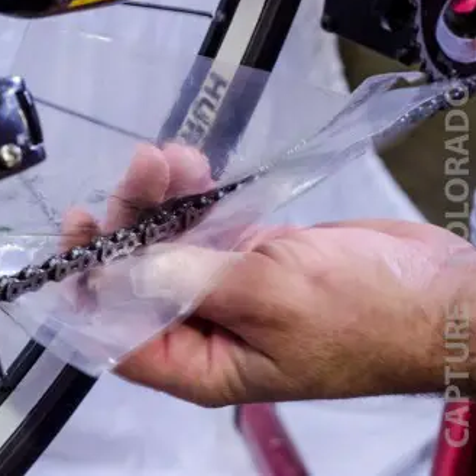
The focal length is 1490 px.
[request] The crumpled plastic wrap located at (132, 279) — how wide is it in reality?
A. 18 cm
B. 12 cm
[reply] B
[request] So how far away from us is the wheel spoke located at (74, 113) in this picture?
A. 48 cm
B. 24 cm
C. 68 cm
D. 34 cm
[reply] C
